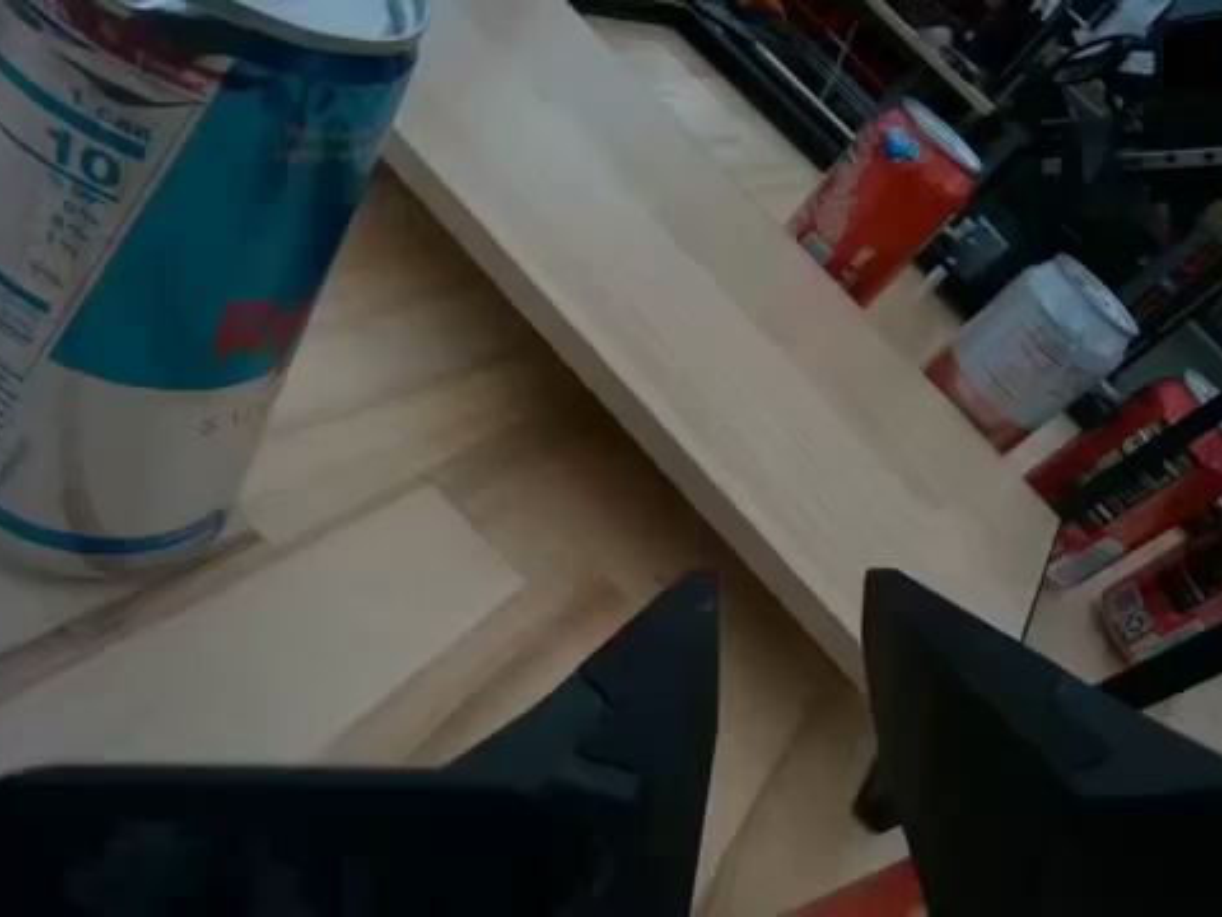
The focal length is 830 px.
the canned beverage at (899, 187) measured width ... 5.9 centimeters
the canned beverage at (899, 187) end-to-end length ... 9.3 centimeters
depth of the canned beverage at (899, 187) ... 40.3 centimeters
